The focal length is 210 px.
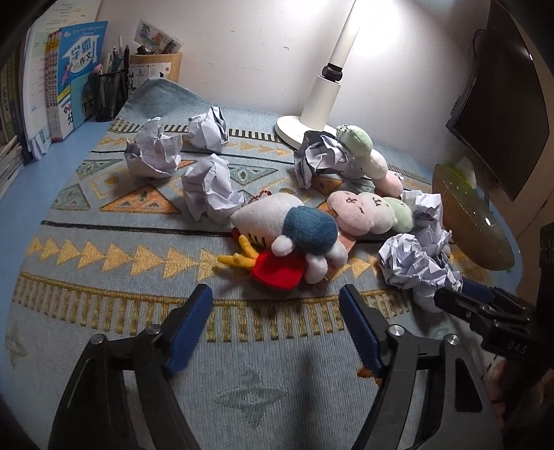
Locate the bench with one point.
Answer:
(21, 187)

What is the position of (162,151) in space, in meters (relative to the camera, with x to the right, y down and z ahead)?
(-0.099, -0.071, 0.160)

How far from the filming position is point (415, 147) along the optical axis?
18.75 inches

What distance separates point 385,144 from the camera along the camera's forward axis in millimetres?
466

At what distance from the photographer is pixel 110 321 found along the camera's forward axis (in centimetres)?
9.9

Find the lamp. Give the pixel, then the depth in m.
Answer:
(321, 104), 0.314 m

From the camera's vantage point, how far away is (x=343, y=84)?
347 millimetres

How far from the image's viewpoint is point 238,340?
4.75 inches

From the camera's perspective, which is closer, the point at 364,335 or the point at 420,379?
the point at 364,335

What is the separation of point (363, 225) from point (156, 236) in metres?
0.17

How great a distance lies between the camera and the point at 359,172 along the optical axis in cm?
27.6

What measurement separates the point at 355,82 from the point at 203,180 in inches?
15.76

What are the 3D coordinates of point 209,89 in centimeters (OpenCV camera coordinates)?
(-12.3, -26.7, 32.2)

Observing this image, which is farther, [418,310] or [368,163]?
[368,163]

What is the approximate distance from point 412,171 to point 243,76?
0.44m

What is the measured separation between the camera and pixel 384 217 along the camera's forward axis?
0.19m

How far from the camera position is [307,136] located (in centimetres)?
22.8

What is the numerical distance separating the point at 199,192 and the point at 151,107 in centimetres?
24.2

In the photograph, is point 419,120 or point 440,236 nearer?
point 440,236
